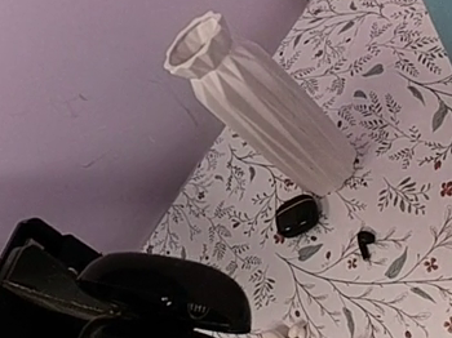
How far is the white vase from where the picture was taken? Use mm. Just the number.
383
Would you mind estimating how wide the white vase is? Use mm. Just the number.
75
